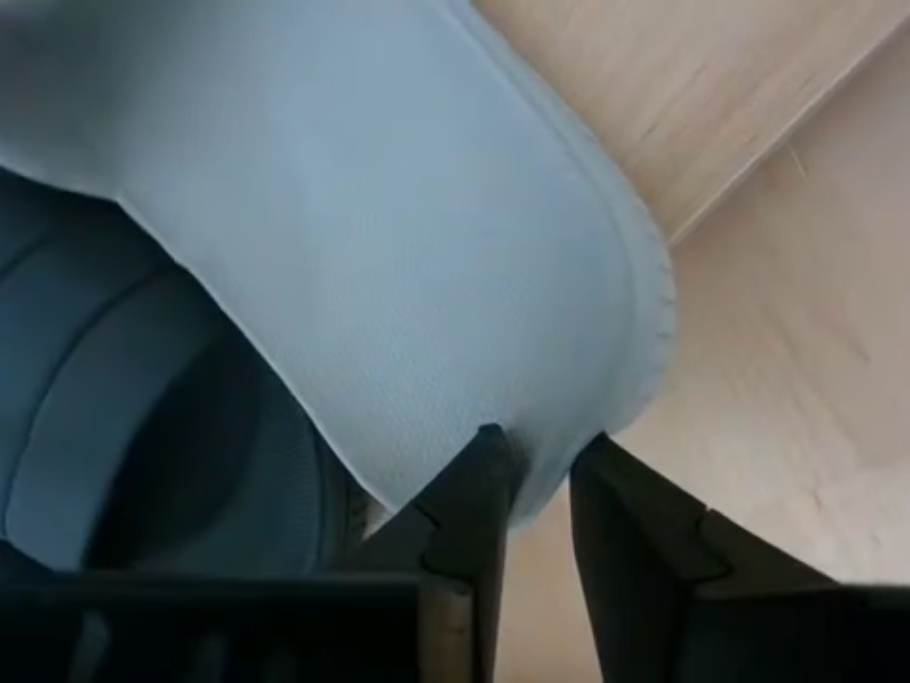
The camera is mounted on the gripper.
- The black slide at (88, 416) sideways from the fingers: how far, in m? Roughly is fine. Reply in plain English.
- The lateral shift required before the jaws line up with the black slide at (88, 416) is 0.11m left.
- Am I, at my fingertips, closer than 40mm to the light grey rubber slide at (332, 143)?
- no
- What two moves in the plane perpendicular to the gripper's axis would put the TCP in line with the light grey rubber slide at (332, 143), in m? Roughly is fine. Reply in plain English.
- The alignment correction needed for the light grey rubber slide at (332, 143) in the end effector's frame is 0.05m left and 0.05m up.
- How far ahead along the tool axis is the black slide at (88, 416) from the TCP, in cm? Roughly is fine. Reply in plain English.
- Along where the gripper points, the separation between its tips and the black slide at (88, 416) is 4cm.
